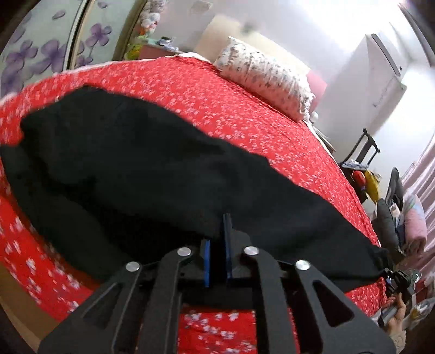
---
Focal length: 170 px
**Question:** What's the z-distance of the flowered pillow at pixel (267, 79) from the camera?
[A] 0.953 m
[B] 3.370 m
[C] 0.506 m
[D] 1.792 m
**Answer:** A

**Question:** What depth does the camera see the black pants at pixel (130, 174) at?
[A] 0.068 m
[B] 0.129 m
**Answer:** B

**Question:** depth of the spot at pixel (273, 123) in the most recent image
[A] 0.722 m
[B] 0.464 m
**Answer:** A

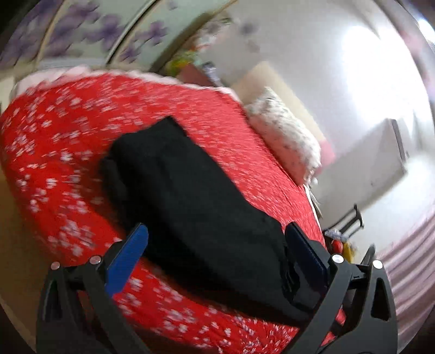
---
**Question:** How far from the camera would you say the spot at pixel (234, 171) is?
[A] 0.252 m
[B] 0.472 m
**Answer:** B

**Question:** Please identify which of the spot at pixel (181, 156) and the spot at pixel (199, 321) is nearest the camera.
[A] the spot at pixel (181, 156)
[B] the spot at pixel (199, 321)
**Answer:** B

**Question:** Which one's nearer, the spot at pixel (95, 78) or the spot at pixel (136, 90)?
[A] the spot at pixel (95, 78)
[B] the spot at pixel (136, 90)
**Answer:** A

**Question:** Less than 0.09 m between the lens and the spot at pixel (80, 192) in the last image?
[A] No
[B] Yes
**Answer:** A

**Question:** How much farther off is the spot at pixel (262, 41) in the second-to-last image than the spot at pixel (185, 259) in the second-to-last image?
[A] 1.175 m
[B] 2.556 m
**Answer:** A

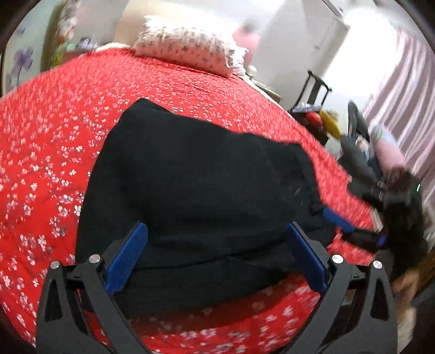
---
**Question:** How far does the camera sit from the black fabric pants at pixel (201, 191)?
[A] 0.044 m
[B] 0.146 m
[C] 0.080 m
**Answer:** B

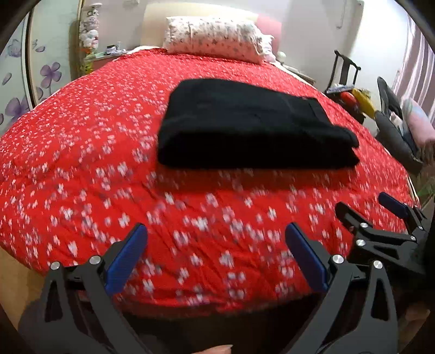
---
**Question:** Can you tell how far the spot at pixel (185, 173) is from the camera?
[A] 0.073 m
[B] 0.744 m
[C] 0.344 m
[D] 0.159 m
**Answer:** D

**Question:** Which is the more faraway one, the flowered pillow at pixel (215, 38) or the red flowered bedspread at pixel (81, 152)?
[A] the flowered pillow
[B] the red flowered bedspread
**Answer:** A

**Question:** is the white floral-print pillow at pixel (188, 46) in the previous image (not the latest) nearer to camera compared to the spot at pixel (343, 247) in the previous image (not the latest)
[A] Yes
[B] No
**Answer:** B

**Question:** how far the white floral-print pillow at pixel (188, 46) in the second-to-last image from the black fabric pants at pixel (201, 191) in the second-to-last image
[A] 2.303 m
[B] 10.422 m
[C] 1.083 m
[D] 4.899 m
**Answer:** C

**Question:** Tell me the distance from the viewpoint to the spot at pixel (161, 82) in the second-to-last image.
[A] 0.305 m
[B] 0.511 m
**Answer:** B

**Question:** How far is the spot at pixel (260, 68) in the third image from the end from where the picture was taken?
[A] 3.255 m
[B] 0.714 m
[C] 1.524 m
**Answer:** C

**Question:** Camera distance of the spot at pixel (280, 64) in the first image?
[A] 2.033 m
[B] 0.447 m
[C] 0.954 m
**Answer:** C

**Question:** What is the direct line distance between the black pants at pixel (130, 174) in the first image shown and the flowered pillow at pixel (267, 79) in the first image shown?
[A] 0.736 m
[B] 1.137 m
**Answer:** B

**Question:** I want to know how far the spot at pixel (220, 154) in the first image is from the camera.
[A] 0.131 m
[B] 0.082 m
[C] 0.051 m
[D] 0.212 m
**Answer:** D

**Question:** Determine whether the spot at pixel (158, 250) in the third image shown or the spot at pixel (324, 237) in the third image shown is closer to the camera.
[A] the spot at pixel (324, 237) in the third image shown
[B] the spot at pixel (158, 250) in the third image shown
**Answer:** B

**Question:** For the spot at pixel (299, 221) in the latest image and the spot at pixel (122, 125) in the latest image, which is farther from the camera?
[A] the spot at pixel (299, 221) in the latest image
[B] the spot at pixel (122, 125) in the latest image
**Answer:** B

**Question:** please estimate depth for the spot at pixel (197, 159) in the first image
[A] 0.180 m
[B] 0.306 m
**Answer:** A

